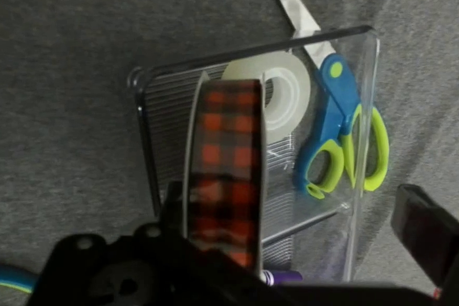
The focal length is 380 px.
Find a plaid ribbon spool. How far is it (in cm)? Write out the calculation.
Pixel: (225, 181)
Edge pixels: (188, 173), (262, 175)
Size in the image = √((262 - 188)² + (175 - 173)²) = 74 px
Physical size ≈ 2.8 cm
Distance = focal length · physical size / size in the image = 380 · 2.8 / 74 = 14.4 cm
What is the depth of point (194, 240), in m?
0.14
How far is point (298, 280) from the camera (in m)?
0.31
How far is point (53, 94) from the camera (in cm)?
18.4
